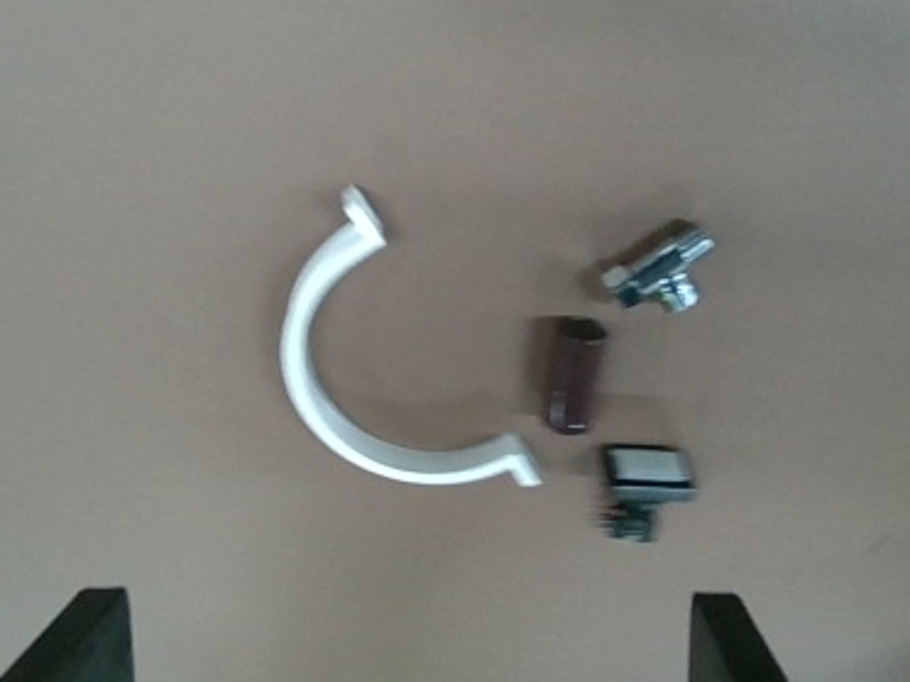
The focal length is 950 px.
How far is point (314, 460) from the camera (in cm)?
56.1
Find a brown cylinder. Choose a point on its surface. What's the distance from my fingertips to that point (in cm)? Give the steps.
Where the fingertips would meet: at (410, 644), depth ~ 16.4 cm
Brown cylinder: at (578, 336), depth ~ 51.4 cm
Forward = object depth - fingertip depth = 51.4 - 16.4 = 35.0 cm
Right of the fingertips ~ 6.9 cm
Down from the fingertips ~ -3.5 cm
Straight-line distance = sqrt(forward**2 + right**2 + down**2) = sqrt(35.0**2 + 6.9**2 + (-3.5)**2) = 35.8 cm
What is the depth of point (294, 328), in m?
0.505
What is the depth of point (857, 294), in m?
0.540
